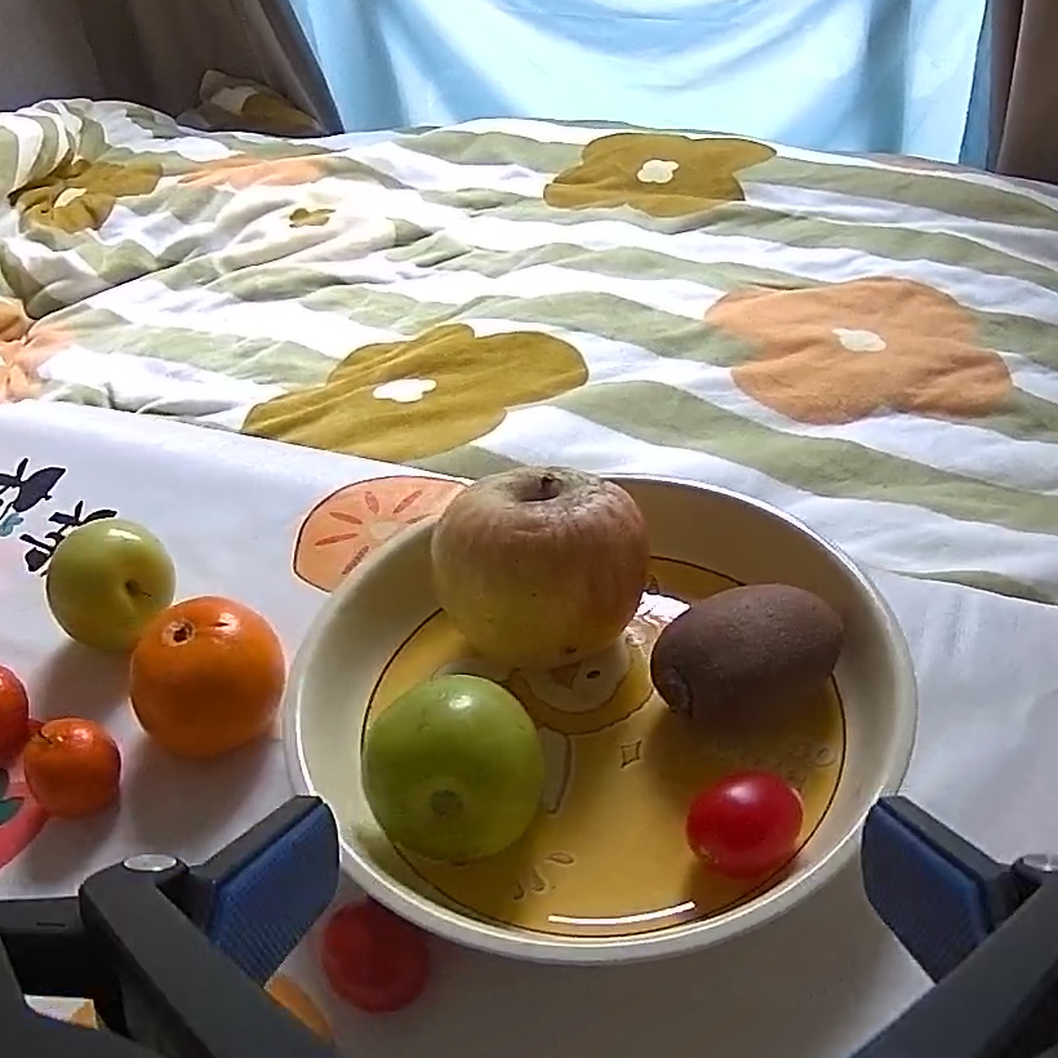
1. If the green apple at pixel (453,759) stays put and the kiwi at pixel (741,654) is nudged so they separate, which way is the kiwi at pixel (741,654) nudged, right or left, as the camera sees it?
right
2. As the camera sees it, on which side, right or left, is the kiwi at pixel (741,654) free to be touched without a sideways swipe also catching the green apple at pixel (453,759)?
right
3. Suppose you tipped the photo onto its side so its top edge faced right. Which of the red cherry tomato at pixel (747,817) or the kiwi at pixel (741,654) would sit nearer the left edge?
the red cherry tomato
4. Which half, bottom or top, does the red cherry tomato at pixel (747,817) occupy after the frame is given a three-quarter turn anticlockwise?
bottom
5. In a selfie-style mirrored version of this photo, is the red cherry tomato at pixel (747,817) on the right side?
no
